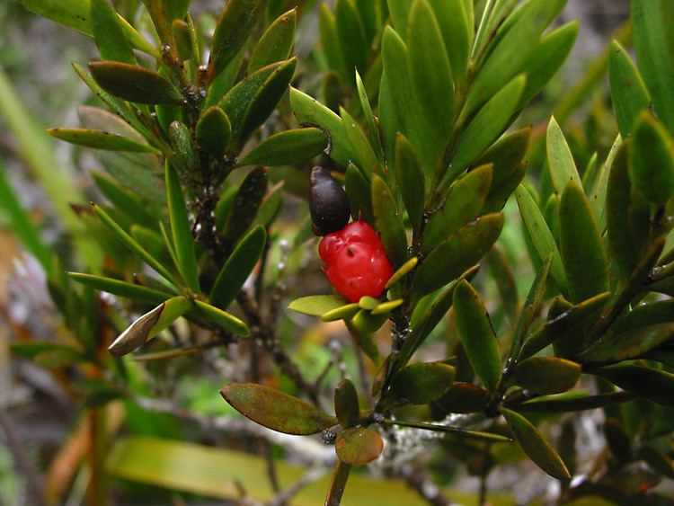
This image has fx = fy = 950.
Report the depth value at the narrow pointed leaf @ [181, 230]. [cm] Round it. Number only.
9
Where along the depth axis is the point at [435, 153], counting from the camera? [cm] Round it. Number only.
8
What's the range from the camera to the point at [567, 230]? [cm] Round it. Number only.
8
